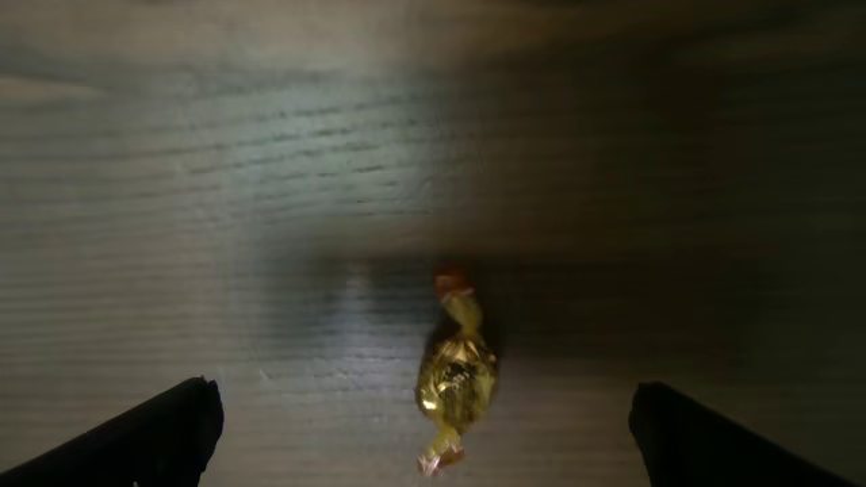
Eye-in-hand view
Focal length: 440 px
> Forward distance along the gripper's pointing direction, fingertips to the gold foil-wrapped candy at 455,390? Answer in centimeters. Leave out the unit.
0.8
